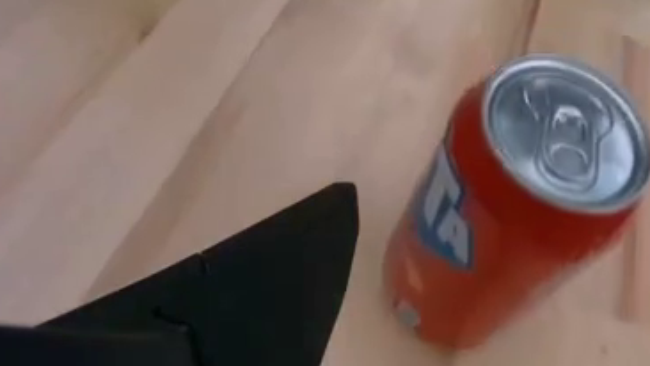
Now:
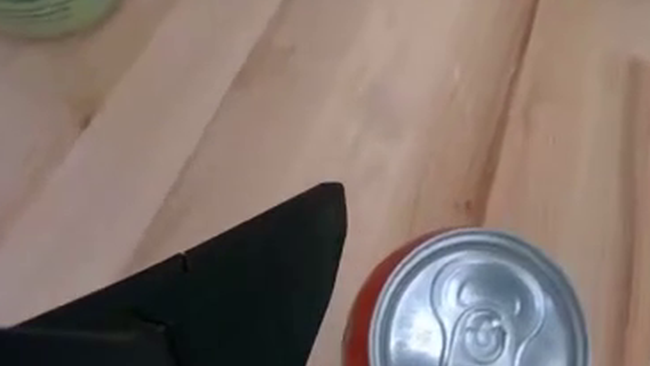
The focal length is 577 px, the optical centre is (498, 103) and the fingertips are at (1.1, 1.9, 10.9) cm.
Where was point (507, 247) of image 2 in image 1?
[577, 74]
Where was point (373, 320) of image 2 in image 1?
[482, 116]
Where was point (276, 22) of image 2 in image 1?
out of view
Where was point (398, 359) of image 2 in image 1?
[507, 129]
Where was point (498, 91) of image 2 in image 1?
[513, 48]
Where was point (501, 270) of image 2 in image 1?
[575, 88]
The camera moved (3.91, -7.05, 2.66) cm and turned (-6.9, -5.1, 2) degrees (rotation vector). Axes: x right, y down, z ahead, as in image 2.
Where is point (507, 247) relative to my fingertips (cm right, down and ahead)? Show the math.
In image 1: (577, 74)
Lens distortion: small
With the camera's turn undone = (577, 74) rotated by (6.9, 5.1, -2) degrees = (629, -1)
Shift in y = -1 − 247 = -248 px
Pixels from centre = -1 − 103 = -104 px
Depth = (focal length × move down − pixels from centre × move ahead) ÷ shift = (577 × (-7.05) − (-104) × 2.66) ÷ (-248) = (-4067.85 − (-276.64)) ÷ (-248) = -3791.21 ÷ (-248) = 15.3 cm
Right of the camera = (x − centre x) × depth ÷ focal length = (507 − 498) × 15.3 ÷ 577 = 0.2 cm
Down from the camera = (y − centre y) × depth ÷ focal length = (247 − 103) × 15.3 ÷ 577 = 3.8 cm
Offset = (right, down, depth) − fingertips = (0.2, 3.8, 15.3) − (1.1, 1.9, 10.9) = (-0.9, 1.9, 4.4) cm
Is that point where the fingertips would close? no
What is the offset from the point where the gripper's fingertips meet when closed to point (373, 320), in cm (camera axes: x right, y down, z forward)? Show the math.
In image 1: (482, 116)
Lens distortion: small
With the camera's turn undone = (482, 116) rotated by (6.9, 5.1, -2) degrees = (533, 46)
Shift in y = 46 − 320 = -274 px
Pixels from centre = 46 − 103 = -57 px
Depth = (focal length × move down − pixels from centre × move ahead) ÷ shift = (577 × (-7.05) − (-57) × 2.66) ÷ (-274) = (-4067.85 − (-151.62)) ÷ (-274) = -3916.23 ÷ (-274) = 14.3 cm
Right of the camera = (x − centre x) × depth ÷ focal length = (373 − 498) × 14.3 ÷ 577 = -3.1 cm
Down from the camera = (y − centre y) × depth ÷ focal length = (320 − 103) × 14.3 ÷ 577 = 5.4 cm
Offset = (right, down, depth) − fingertips = (-3.1, 5.4, 14.3) − (1.1, 1.9, 10.9) = (-4.2, 3.5, 3.4) cm
Is that point where the fingertips would close? no
